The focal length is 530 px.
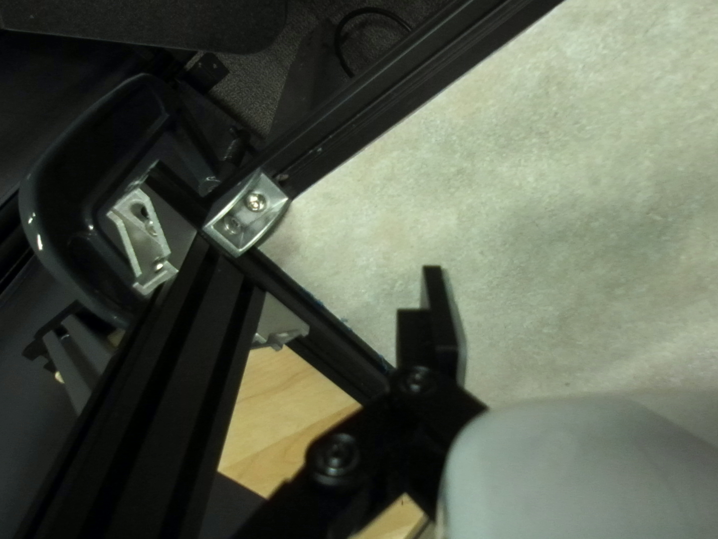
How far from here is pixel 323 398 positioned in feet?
1.04

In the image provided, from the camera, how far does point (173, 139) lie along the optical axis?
33.6cm

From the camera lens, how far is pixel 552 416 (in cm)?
7.7

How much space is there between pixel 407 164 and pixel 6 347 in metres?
0.48

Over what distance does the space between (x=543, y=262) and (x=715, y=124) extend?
3.48 inches

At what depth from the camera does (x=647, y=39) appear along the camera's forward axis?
18.9 centimetres

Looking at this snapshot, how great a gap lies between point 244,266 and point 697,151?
0.642 feet

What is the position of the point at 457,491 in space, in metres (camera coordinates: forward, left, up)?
(0.072, -0.013, -0.030)

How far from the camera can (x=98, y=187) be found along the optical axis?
0.822 ft

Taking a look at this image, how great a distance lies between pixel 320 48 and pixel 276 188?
0.90m

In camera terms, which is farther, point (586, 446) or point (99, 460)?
point (99, 460)

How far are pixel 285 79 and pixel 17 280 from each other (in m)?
0.72

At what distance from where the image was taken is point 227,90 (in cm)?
113.1

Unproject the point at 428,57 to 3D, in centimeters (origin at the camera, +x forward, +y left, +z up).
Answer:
(19.7, -2.6, 7.9)

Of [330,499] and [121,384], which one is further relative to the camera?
[121,384]

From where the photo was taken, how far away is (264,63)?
3.617 ft

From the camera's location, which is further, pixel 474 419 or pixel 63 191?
pixel 63 191

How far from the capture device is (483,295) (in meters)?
0.26

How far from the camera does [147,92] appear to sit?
32.0cm

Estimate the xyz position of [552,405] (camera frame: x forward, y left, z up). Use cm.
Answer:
(7.9, -2.9, -2.0)

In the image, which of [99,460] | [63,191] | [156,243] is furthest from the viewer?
[63,191]

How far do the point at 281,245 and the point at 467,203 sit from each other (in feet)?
0.28

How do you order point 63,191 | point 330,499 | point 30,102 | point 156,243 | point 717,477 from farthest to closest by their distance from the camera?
point 30,102
point 63,191
point 156,243
point 330,499
point 717,477
